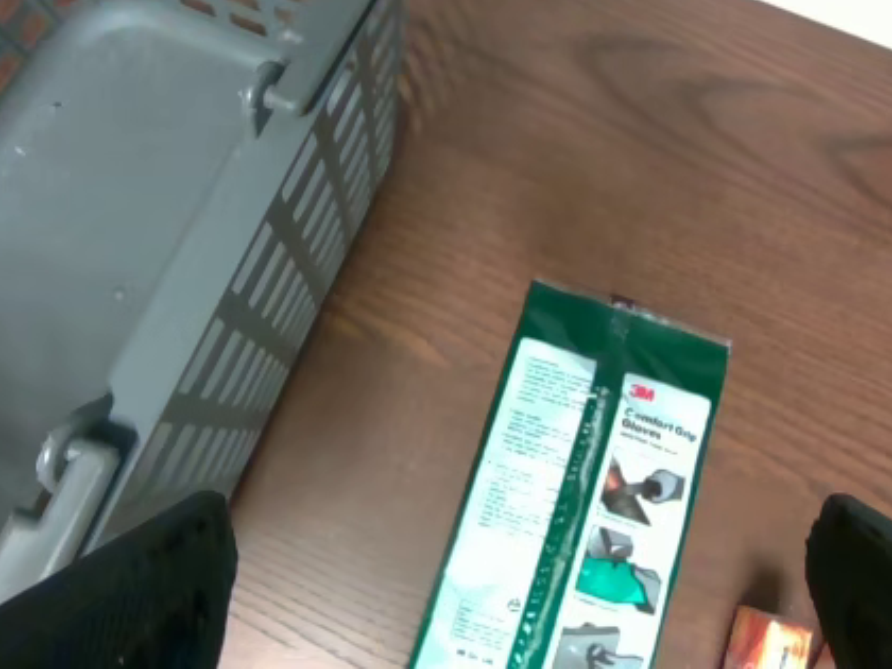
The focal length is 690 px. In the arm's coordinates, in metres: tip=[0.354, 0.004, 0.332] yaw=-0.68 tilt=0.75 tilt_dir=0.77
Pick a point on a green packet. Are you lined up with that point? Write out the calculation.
Green packet: pixel (580, 489)
Going straight down, the gripper lands at: (448, 496)
Error right in the image ≈ 0.079 m
Error up in the image ≈ 0.005 m
Image right, in the arm's axes = (cos(yaw), sin(yaw)) = (cos(-0.68), sin(-0.68)) = (0.778, -0.629)
Image up, in the arm's axes = (-sin(yaw), cos(yaw)) = (0.629, 0.778)
Move = error right × image right + error up × image up = 0.079 × (0.778, -0.629) + 0.005 × (0.629, 0.778) = (0.065, -0.046) m
New position = tip + move = (0.354, 0.004) + (0.065, -0.046) = (0.419, -0.042) m
Length of the move = √(0.065² + (-0.046)²) = 0.080 m
Lined up (within 0.02 m)? 0.080 ≥ 0.02, so no
